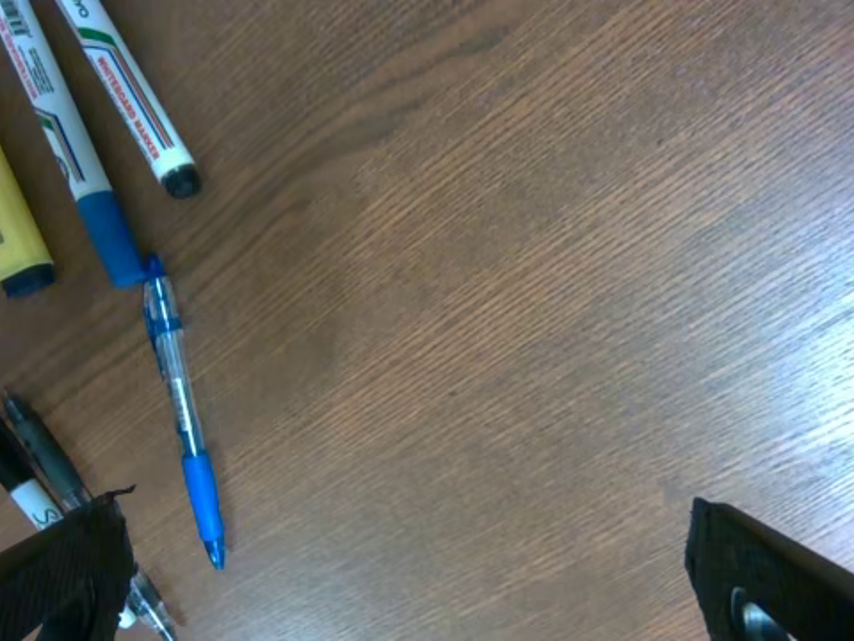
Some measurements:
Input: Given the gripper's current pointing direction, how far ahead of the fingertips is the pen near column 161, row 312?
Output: 15.0 centimetres
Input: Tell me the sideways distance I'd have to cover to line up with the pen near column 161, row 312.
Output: left 10.8 centimetres
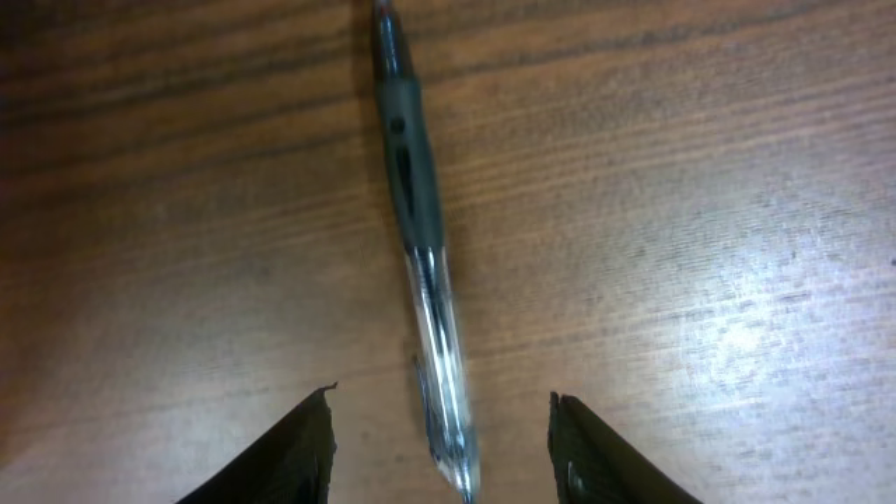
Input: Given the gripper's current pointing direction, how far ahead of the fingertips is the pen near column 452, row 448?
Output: 2.7 centimetres
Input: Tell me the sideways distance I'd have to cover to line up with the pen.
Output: right 0.3 centimetres
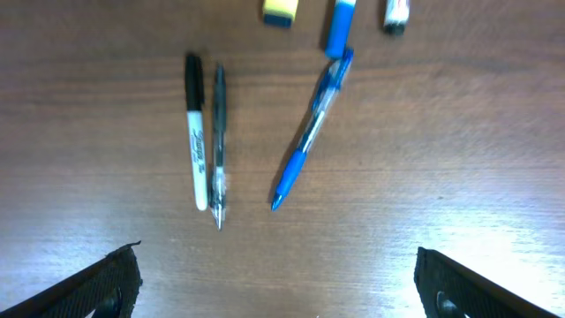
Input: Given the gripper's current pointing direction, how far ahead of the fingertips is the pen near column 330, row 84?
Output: 15.8 centimetres
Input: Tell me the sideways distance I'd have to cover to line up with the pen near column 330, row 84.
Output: right 3.9 centimetres
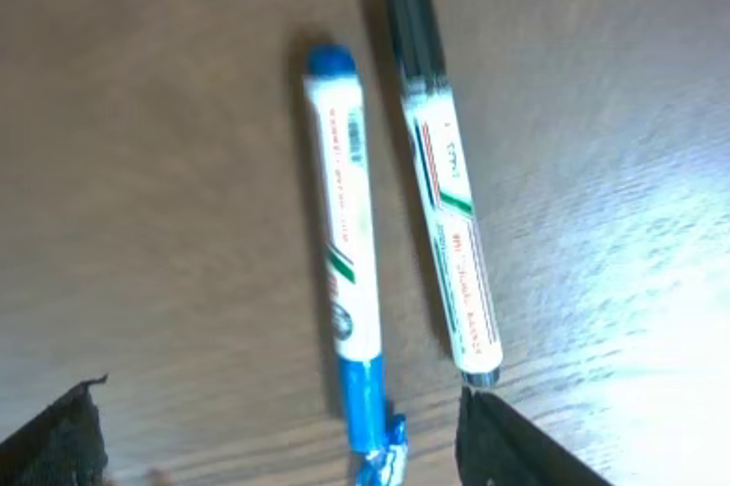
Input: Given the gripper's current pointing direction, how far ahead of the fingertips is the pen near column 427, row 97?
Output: 11.1 centimetres
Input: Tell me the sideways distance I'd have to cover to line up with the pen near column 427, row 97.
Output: right 4.4 centimetres
